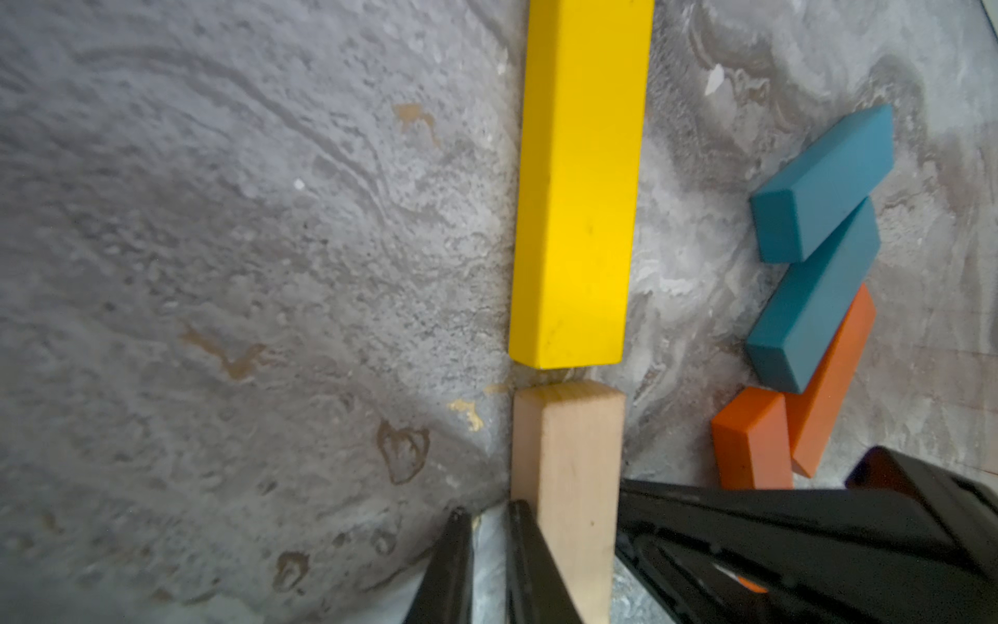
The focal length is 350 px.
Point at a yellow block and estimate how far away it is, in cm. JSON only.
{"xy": [587, 37], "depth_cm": 7.9}
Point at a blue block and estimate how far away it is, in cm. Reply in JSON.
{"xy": [802, 204], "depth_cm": 13.1}
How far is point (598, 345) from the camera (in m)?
0.090
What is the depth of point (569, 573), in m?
0.093
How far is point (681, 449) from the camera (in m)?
0.138
